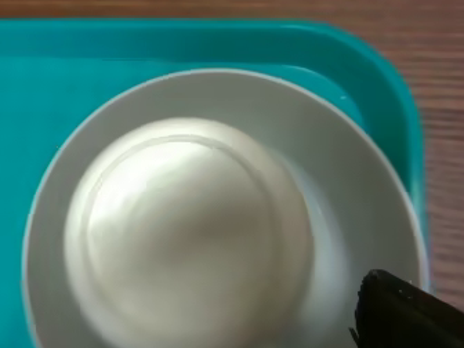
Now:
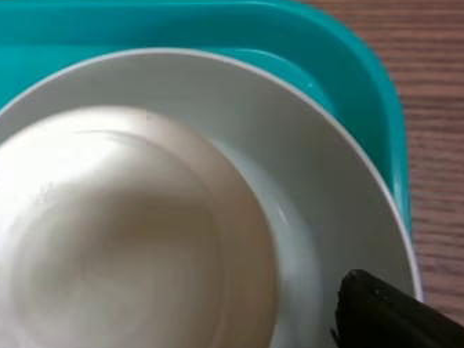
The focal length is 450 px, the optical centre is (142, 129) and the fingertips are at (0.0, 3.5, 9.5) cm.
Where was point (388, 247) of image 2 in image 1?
[403, 242]
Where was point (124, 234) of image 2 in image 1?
[204, 222]
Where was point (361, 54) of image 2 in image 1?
[387, 73]
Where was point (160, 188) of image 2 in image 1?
[232, 187]
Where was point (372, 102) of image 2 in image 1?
[395, 115]
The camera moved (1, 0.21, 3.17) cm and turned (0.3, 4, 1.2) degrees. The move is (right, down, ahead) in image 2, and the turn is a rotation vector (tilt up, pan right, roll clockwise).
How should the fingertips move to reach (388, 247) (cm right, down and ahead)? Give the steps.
In image 1: (403, 242)
Lens distortion: small
With the camera's turn undone = (403, 242) rotated by (-0.3, -4, -1.2) degrees = (365, 235)
Parallax in x = 365 - 388 = -23 px
Pixels from centre = 365 - 142 = 223 px
Depth = (focal length * move right - pixels from centre * move ahead) / parallax = (450 * 1 - 223 * 3.17) / (-23) = (450 - 706.91) / (-23) = -256.91 / (-23) = 11.2 cm
Right of the camera = (x - centre x) * depth / focal length = (388 - 142) * 11.2 / 450 = 6.1 cm
Down from the camera = (y - centre y) * depth / focal length = (247 - 129) * 11.2 / 450 = 2.9 cm
From the fingertips = (right, down, depth) - fingertips = (6.1, 2.9, 11.2) - (0.0, 3.5, 9.5) = (6.1, -0.6, 1.7) cm
Would closing now pinch that exact spot? no
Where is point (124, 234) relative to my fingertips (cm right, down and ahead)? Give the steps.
In image 1: (204, 222)
Lens distortion: small
With the camera's turn undone = (204, 222) rotated by (-0.3, -4, -1.2) degrees = (174, 223)
Parallax in x = 174 - 124 = 50 px
Pixels from centre = 174 - 142 = 32 px
Depth = (focal length * move right - pixels from centre * move ahead) / parallax = (450 * 1 - 32 * 3.17) / 50 = (450 - 101.44) / 50 = 348.56 / 50 = 7.0 cm
Right of the camera = (x - centre x) * depth / focal length = (124 - 142) * 7.0 / 450 = -0.3 cm
Down from the camera = (y - centre y) * depth / focal length = (234 - 129) * 7.0 / 450 = 1.6 cm
From the fingertips = (right, down, depth) - fingertips = (-0.3, 1.6, 7.0) - (0.0, 3.5, 9.5) = (-0.3, -1.9, -2.5) cm
Would closing now pinch that exact spot? no
